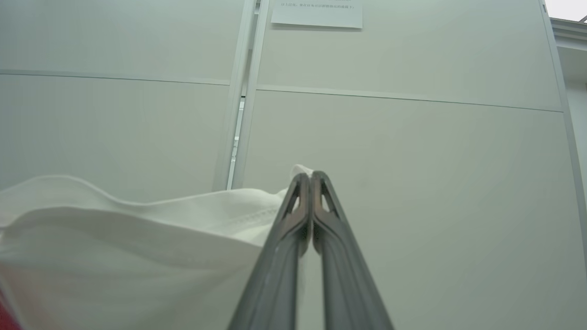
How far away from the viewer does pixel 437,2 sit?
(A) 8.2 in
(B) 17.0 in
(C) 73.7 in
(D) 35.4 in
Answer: D
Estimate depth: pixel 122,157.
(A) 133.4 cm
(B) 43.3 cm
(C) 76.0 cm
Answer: C
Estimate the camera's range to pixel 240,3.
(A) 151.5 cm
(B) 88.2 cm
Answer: B
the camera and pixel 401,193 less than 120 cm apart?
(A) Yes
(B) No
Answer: A
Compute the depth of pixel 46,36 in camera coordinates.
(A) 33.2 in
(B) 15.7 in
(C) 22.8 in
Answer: A
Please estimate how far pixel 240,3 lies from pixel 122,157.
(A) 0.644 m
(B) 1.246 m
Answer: A
